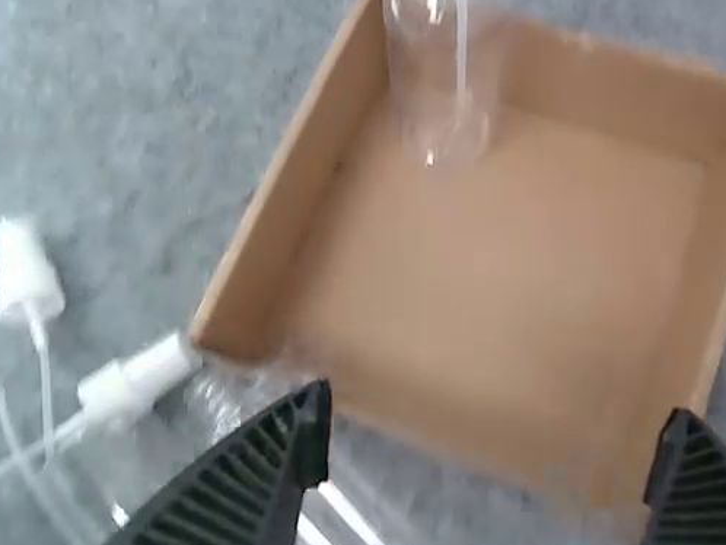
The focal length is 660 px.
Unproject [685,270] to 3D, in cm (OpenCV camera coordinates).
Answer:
(13.2, -0.1, 26.9)

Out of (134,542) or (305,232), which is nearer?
(134,542)

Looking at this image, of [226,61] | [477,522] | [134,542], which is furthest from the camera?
[226,61]

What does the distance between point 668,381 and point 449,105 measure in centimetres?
13.4

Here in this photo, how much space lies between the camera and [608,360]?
0.264 m

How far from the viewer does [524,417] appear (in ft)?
0.860

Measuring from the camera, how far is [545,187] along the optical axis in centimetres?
29.4

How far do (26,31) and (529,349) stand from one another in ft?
0.996

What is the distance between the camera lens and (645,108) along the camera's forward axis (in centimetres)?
27.8

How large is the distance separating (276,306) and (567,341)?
0.406 ft

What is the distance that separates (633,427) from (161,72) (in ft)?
0.894

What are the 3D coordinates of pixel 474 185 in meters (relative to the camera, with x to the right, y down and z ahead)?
(0.050, -0.039, 0.298)

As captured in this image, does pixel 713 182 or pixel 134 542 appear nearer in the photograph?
pixel 134 542

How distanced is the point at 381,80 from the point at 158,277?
0.138 meters

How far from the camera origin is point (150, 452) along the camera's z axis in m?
0.262

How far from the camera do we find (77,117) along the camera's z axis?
1.089ft

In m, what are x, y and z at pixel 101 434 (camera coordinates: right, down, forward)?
(-0.108, 0.067, 0.274)

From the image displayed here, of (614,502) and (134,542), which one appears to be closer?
(134,542)

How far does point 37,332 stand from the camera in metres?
0.289

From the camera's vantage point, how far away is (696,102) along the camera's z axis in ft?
0.872

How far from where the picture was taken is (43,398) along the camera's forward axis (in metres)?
0.287

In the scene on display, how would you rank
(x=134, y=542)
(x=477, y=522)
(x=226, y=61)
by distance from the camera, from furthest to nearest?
(x=226, y=61) → (x=477, y=522) → (x=134, y=542)

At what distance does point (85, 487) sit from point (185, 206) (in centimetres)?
12.8
